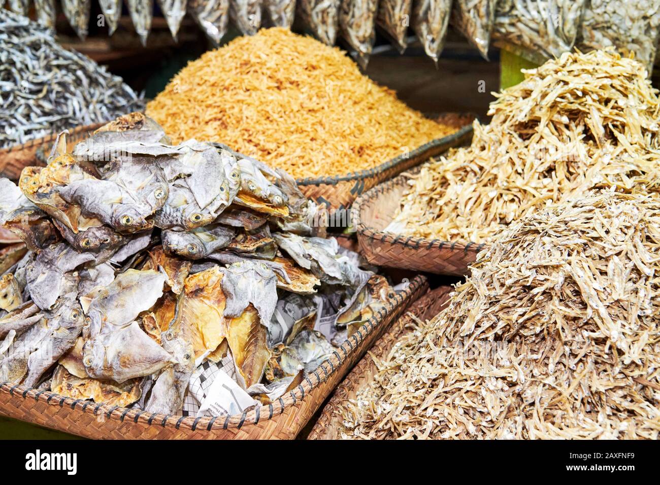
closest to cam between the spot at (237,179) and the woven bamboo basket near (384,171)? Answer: spot at (237,179)
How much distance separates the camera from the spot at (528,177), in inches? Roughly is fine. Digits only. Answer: 46
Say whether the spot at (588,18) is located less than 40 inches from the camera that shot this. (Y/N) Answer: N
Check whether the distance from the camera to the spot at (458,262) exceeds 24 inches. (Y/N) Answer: Y
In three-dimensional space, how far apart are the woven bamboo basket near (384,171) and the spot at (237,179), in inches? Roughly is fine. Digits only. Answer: 14
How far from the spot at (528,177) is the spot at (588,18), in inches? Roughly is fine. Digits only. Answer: 14
